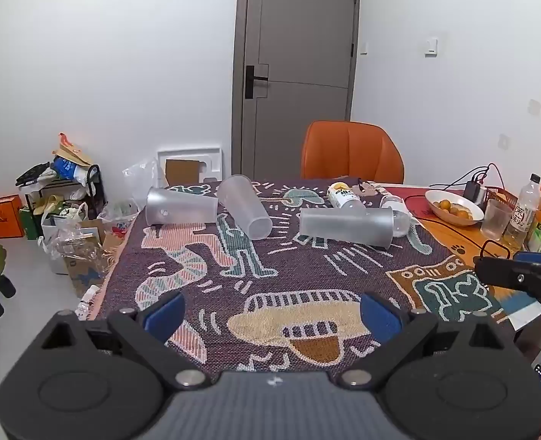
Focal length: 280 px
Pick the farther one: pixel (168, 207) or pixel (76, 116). pixel (76, 116)
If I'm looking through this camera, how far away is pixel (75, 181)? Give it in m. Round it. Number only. 1.6
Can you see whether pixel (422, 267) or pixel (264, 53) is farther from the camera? pixel (264, 53)
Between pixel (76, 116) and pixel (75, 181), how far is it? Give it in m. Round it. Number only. 0.5
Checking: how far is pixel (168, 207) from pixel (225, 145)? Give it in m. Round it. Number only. 1.5
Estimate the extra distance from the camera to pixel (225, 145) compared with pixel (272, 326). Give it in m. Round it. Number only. 1.6
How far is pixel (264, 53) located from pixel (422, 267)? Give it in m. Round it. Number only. 1.7
